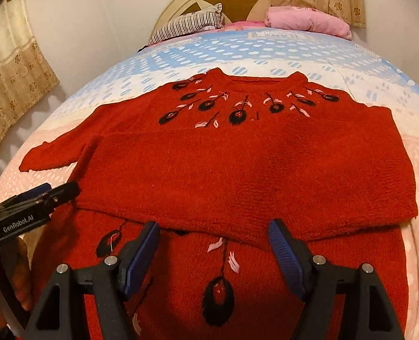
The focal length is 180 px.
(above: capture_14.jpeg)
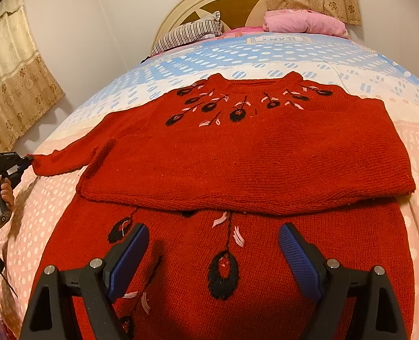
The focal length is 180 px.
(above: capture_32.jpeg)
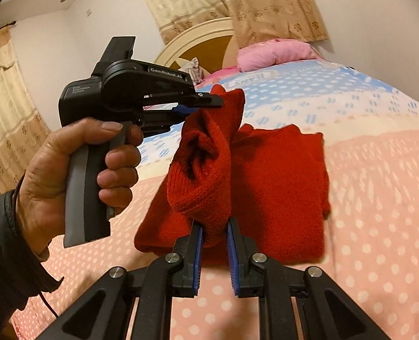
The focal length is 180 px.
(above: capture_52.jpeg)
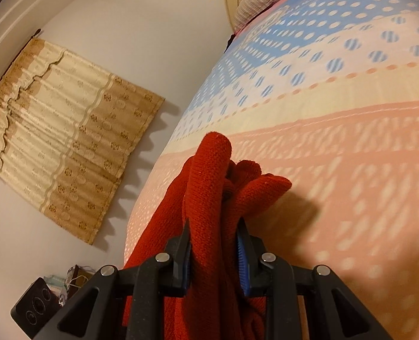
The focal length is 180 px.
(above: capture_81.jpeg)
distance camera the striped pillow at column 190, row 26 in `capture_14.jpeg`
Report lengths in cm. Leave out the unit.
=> 109.1
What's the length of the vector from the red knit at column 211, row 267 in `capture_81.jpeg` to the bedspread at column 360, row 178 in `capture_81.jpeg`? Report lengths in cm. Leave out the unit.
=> 12.9
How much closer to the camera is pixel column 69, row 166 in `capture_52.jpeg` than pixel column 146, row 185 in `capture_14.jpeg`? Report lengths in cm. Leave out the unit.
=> 4.3
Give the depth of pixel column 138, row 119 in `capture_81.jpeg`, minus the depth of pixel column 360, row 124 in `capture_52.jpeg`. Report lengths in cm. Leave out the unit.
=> 129.6
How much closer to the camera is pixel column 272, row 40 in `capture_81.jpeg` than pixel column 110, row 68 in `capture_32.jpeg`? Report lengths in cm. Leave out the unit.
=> 125.3
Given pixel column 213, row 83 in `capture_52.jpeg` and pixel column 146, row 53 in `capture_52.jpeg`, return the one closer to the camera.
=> pixel column 213, row 83 in `capture_52.jpeg`
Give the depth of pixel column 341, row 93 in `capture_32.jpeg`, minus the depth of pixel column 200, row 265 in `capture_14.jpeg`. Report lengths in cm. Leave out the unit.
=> 10.3
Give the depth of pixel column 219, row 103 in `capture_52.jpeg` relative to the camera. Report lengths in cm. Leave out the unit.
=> 19.1
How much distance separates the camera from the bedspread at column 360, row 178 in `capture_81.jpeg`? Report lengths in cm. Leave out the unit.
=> 10.9
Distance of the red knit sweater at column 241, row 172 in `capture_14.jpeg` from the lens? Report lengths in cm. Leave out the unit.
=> 13.2
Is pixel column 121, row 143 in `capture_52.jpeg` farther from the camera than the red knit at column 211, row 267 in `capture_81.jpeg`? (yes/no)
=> yes
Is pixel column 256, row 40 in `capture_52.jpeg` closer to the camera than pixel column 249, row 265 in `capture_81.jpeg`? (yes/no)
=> no
